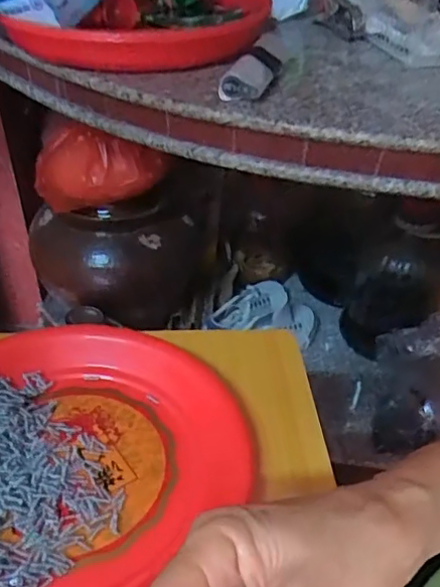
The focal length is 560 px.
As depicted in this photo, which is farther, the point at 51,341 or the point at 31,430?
the point at 51,341

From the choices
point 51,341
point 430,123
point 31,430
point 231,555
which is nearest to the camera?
point 231,555

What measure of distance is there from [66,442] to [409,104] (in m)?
0.520

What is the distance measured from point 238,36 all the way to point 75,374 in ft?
1.572

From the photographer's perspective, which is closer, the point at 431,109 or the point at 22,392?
the point at 22,392

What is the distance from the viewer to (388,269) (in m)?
0.961

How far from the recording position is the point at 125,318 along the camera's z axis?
0.932 meters

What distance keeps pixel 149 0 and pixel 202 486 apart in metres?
0.611

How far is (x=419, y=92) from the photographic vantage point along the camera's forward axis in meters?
0.686

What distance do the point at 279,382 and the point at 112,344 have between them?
133 millimetres

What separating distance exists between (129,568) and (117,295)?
634 mm

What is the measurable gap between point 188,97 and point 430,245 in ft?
1.598

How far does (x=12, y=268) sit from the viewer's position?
105.1cm

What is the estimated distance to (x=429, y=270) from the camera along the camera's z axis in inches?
36.98

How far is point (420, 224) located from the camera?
0.911 meters

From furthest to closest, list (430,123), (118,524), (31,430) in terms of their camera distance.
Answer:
(430,123), (31,430), (118,524)

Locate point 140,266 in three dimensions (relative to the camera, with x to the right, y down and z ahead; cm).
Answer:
(-12.9, -4.3, 91.8)

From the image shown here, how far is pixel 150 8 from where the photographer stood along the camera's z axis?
72.3cm

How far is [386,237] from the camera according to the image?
100.1cm

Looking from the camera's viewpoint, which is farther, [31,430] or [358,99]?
[358,99]

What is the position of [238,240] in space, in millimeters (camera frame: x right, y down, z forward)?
(36, -106, 1157)

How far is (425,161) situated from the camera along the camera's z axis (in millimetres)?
582

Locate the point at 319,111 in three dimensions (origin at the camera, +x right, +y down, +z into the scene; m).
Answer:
(0.105, -0.191, 0.616)
